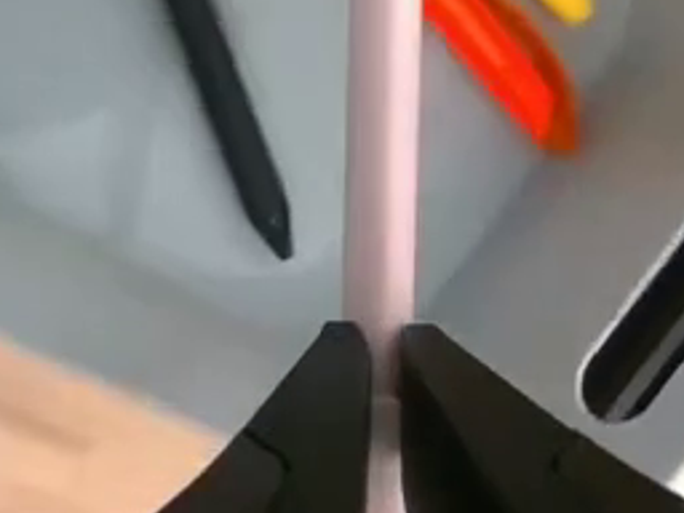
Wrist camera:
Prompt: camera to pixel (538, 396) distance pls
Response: about 187 millimetres

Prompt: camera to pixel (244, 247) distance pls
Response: about 199 millimetres

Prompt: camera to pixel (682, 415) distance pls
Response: about 168 millimetres

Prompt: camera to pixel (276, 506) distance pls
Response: about 63 millimetres

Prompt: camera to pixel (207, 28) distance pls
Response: about 171 millimetres

